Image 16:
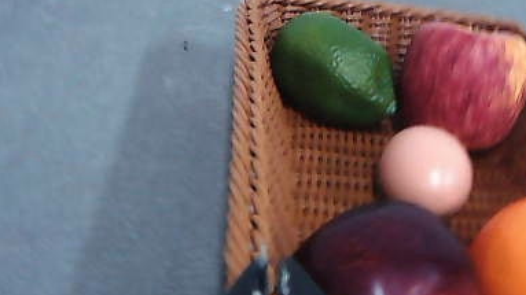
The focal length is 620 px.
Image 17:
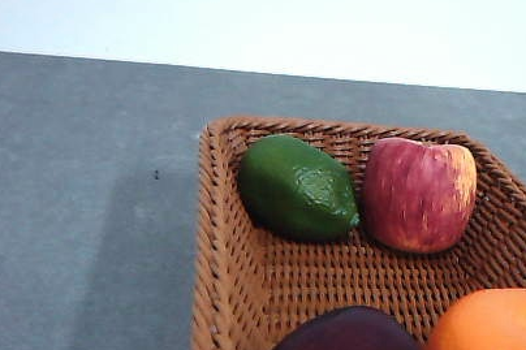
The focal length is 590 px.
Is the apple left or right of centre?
Right.
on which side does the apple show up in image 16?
Right.
